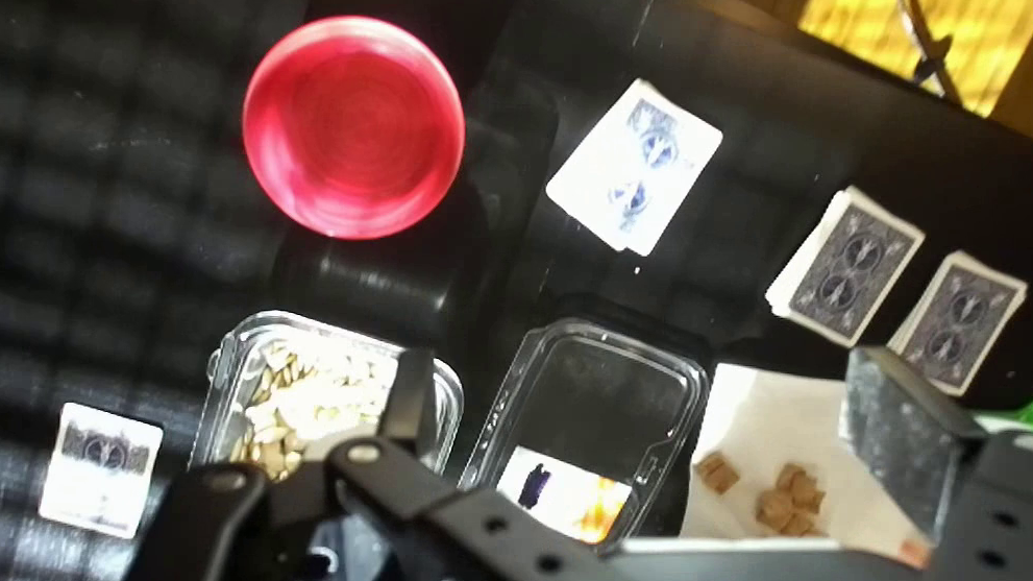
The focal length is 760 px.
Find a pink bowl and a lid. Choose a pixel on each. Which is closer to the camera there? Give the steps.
Pink bowl: pixel (353, 128), depth ≈ 47.1 cm
Lid: pixel (612, 393), depth ≈ 52.7 cm
Depths: 47.1 < 52.7
Answer: pink bowl
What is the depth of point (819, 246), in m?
0.51
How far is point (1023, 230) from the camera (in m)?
0.51
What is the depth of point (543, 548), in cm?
8.8
